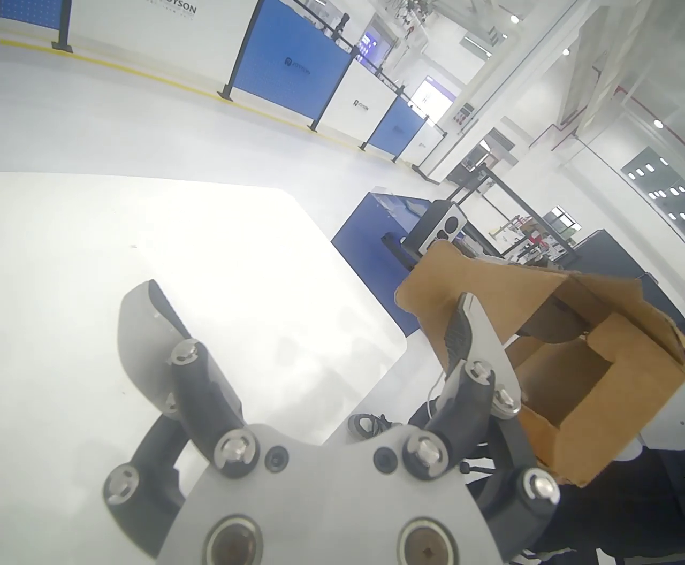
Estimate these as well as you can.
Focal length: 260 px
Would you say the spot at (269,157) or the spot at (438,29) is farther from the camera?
It's the spot at (438,29).

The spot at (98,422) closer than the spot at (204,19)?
Yes.

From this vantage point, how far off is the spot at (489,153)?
About 592 cm from the camera.

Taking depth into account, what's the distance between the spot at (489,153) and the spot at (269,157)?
Roughly 582 cm in a straight line.

